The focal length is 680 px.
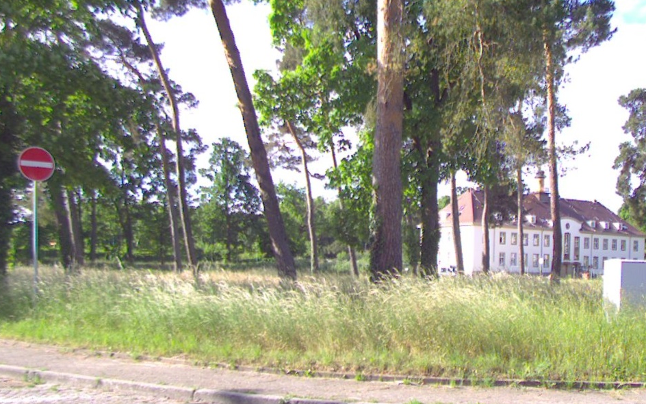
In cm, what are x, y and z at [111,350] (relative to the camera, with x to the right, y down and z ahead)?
(-316, 217, 1036)

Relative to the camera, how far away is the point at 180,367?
923cm

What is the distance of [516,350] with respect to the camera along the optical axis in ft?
29.2

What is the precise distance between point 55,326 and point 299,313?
4.25m

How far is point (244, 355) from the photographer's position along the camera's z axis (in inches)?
372

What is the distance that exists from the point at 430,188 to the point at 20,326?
12872 millimetres

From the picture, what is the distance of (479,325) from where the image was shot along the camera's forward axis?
9114 millimetres

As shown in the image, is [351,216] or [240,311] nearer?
[240,311]

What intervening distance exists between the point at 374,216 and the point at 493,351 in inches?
217

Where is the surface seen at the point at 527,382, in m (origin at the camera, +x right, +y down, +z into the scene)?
(2.61, 2.20, 8.30)

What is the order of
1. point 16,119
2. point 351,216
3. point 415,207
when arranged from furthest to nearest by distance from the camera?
point 415,207, point 351,216, point 16,119

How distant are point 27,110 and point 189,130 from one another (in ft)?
99.2

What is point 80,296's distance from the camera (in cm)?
1163

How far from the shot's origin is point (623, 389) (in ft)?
26.4

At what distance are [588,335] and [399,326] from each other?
8.67ft

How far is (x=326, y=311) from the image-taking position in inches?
379

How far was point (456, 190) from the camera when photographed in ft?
186

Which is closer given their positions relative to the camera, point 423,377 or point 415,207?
point 423,377

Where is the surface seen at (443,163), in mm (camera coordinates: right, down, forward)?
(4479, -1342, 25076)

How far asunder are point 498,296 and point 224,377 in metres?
4.30

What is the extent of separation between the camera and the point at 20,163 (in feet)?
41.7

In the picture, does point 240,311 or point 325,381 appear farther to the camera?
point 240,311

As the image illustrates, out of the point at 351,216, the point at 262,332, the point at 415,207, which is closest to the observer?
the point at 262,332
